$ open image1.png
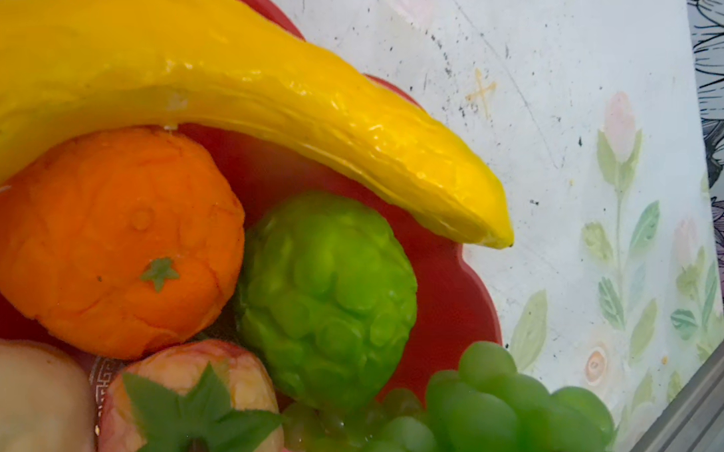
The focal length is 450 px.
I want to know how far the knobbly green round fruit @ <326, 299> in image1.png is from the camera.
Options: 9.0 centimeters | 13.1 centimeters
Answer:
13.1 centimeters
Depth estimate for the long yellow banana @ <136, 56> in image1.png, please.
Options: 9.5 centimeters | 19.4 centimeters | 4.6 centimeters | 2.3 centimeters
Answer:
9.5 centimeters
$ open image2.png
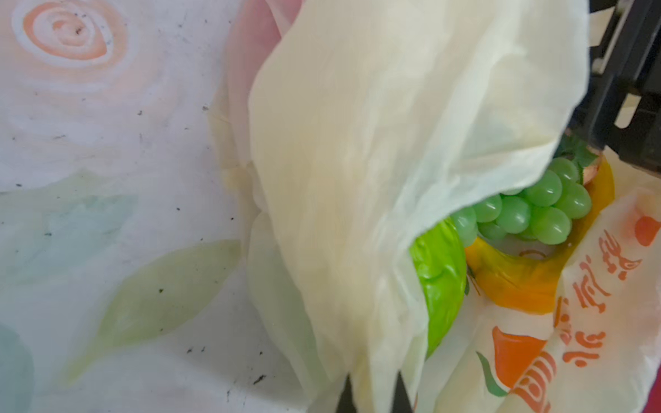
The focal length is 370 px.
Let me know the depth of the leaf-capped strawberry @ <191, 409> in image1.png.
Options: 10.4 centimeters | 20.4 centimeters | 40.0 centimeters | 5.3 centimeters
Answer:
10.4 centimeters
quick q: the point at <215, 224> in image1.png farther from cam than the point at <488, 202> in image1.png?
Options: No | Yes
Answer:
No
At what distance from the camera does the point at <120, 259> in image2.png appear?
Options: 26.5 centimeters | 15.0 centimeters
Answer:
15.0 centimeters
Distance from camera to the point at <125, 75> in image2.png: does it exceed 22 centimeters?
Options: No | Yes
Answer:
No
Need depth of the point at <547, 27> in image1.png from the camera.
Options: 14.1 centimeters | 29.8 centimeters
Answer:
29.8 centimeters
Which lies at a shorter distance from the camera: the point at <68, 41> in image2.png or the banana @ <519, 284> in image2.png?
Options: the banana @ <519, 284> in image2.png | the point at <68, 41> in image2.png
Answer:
the point at <68, 41> in image2.png
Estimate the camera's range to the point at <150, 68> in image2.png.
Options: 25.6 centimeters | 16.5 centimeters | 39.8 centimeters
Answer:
16.5 centimeters
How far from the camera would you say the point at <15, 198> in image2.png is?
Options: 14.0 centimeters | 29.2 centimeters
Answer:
14.0 centimeters
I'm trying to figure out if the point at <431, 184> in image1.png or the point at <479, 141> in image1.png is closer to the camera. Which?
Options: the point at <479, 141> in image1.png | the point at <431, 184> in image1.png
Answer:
the point at <431, 184> in image1.png
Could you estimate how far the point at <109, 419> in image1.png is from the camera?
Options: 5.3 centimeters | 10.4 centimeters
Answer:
10.4 centimeters
